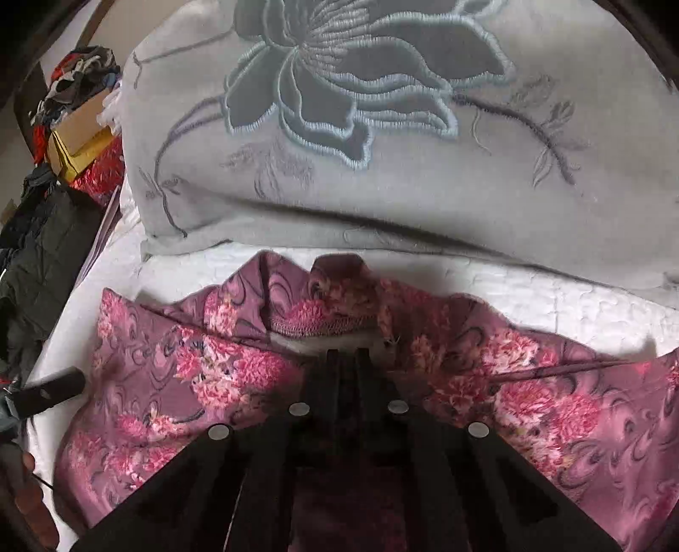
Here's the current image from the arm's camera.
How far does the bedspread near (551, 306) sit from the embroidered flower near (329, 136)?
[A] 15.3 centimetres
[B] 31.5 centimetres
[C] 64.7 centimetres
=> A
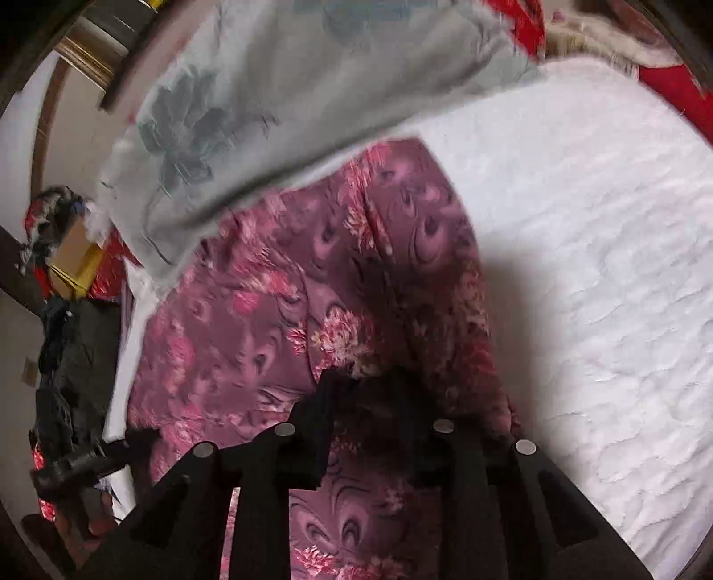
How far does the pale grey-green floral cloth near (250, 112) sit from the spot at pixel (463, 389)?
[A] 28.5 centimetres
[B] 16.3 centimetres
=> A
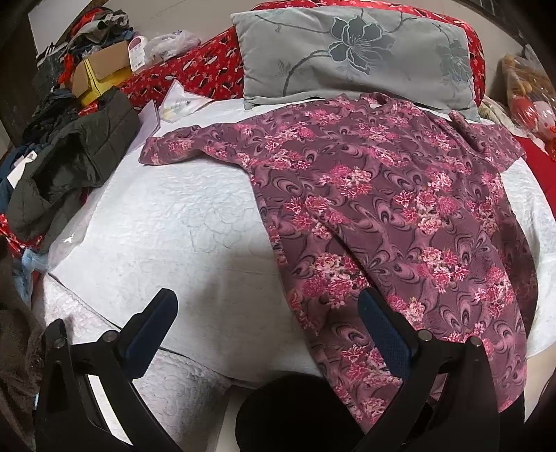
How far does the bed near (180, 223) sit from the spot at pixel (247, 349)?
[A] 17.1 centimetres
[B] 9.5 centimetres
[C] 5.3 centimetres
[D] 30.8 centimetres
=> A
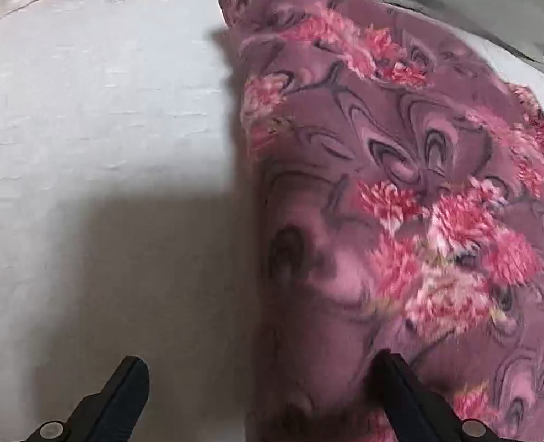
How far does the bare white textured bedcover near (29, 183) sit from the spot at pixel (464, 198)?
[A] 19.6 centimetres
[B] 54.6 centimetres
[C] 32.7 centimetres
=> A
